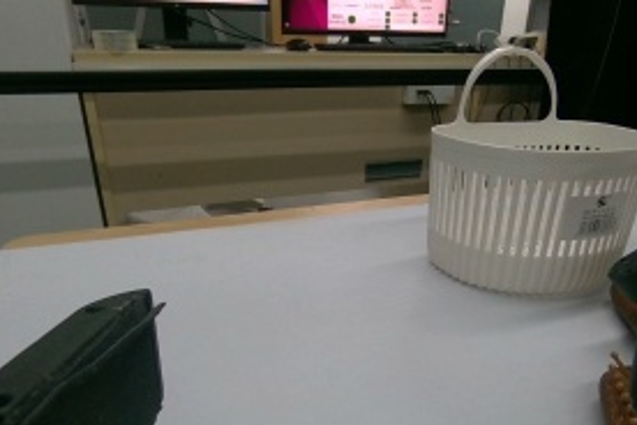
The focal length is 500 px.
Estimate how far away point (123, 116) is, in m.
1.307
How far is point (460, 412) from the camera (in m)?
0.238
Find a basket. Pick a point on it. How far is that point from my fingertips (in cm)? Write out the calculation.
Where the fingertips would meet: pixel (382, 310), depth ≈ 11.4 cm
Basket: pixel (538, 181), depth ≈ 30.7 cm
Forward = object depth - fingertip depth = 30.7 - 11.4 = 19.3 cm
Right of the fingertips ≈ 11.2 cm
Down from the fingertips ≈ -6.7 cm
Straight-line distance = √(forward² + right² + down²) = √(19.3² + 11.2² + (-6.7)²) = 23.3 cm
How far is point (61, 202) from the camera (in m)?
1.308
